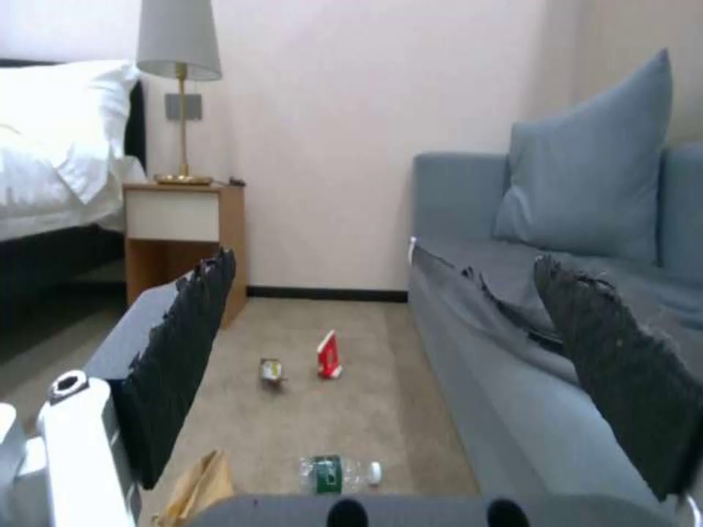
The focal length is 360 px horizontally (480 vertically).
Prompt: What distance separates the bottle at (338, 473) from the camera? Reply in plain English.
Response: In this image, the depth of the bottle at (338, 473) is roughly 71.9 cm.

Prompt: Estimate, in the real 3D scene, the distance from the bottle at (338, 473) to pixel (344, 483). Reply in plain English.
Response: A straight line from the bottle at (338, 473) to pixel (344, 483) would be 7.2 cm long.

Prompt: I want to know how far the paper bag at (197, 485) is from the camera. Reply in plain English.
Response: From where the picture was taken, the paper bag at (197, 485) is about 66.5 cm away.

